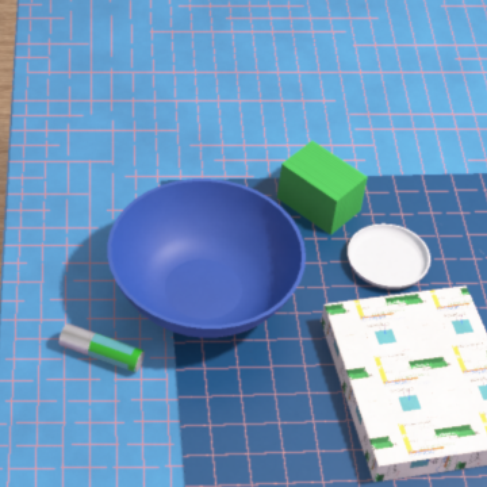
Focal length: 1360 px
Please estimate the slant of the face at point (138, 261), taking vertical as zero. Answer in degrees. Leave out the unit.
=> 45
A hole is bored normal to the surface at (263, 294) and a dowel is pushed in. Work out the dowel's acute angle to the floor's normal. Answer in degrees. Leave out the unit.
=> 39
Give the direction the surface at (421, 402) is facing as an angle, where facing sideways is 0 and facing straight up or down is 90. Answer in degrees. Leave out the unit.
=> 90
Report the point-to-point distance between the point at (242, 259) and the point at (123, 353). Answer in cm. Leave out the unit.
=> 14.3
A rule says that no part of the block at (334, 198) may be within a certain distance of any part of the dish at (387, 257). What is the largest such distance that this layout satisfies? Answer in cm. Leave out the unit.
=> 1.9
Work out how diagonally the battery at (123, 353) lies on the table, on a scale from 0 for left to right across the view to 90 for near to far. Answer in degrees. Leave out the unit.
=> 20
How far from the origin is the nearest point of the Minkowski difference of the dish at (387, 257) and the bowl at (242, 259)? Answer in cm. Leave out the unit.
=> 5.8
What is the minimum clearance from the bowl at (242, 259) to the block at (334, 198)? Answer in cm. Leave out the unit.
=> 4.6
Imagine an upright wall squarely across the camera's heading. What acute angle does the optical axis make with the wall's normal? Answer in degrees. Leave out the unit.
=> 48
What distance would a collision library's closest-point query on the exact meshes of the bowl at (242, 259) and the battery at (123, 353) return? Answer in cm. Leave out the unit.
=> 2.3
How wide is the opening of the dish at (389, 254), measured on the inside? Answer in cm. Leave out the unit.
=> 6.5
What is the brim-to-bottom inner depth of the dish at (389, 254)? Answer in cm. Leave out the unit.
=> 0.8
